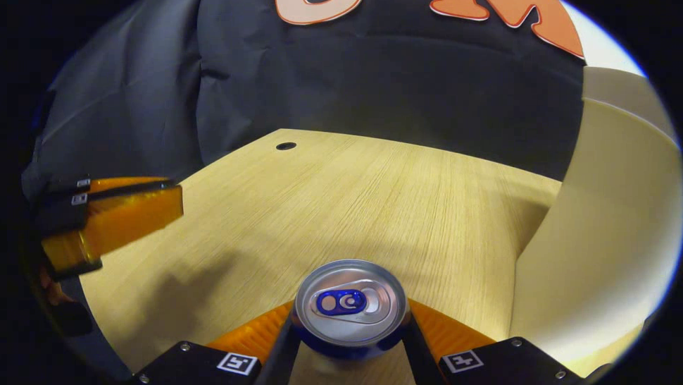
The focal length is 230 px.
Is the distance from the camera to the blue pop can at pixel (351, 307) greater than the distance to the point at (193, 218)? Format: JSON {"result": false}
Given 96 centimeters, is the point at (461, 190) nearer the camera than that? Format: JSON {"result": true}
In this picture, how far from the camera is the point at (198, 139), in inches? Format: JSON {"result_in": 22.9}
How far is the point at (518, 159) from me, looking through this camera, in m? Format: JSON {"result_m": 0.450}
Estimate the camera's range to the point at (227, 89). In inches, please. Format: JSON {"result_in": 22.6}
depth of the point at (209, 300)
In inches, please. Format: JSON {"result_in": 8.1}
